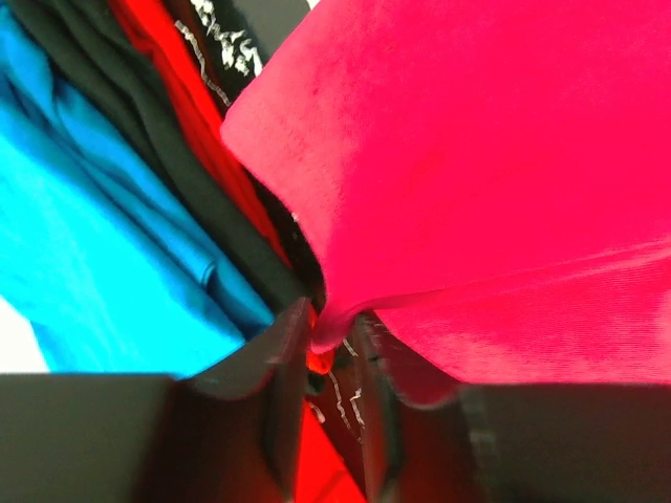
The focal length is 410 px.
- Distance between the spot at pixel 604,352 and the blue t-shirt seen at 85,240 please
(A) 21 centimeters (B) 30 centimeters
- A
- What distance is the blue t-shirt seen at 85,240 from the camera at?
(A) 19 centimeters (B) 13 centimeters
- A
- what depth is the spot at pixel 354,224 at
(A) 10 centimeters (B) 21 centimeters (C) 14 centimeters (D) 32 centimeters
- C
